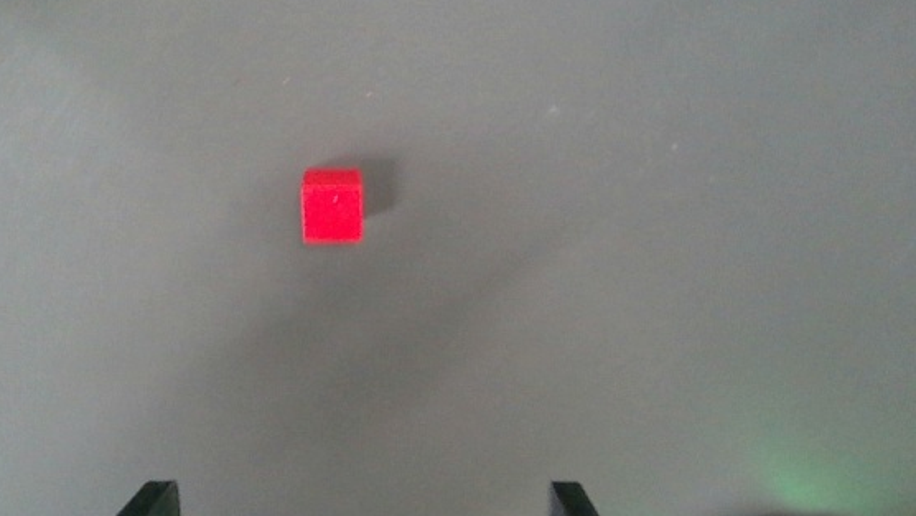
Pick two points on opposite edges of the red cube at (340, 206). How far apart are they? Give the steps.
Physical span ≈ 3.3 cm
Endpoints: (302, 206), (361, 206)
Span in pixels = 361 − 302 = 59 px
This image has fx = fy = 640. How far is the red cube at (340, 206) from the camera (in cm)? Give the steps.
Distance = focal length × physical span / span in pixels = 640 × 3.3 / 59 = 35.8 cm
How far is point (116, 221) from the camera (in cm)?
39.3
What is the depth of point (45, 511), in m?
0.485
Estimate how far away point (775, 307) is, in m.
0.457
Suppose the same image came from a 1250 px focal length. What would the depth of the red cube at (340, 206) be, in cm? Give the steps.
Distance = focal length × physical span / span in pixels = 1250 × 3.3 / 59 = 69.9 cm
